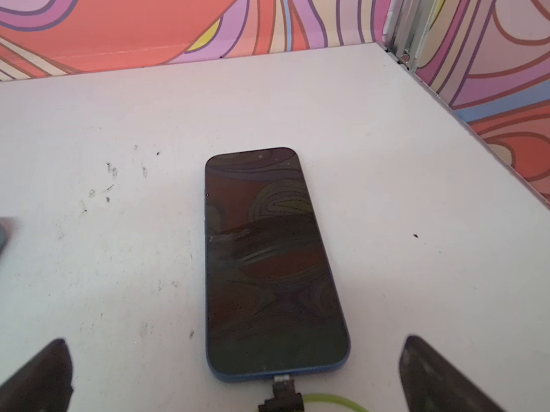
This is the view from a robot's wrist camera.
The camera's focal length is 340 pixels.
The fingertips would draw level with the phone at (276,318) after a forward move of 61 mm.
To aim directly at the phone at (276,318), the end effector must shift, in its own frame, down.
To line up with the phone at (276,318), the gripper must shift right.
